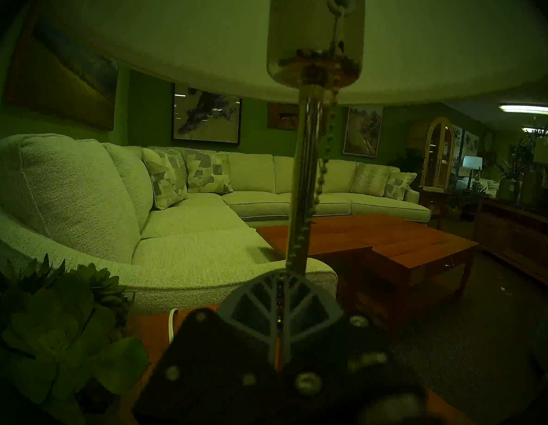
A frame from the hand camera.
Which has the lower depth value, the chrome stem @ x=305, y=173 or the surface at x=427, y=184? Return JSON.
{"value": "chrome stem @ x=305, y=173"}
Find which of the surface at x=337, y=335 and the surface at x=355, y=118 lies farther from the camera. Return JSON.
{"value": "surface at x=355, y=118"}
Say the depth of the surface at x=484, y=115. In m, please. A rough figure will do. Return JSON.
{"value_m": 4.1}
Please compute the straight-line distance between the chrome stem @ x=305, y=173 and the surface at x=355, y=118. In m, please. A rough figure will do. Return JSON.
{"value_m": 3.6}
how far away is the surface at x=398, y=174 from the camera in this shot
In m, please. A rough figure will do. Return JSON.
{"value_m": 2.8}
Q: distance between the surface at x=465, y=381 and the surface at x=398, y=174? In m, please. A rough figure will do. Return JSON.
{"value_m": 2.5}
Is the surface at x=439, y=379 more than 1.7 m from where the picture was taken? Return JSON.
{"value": false}
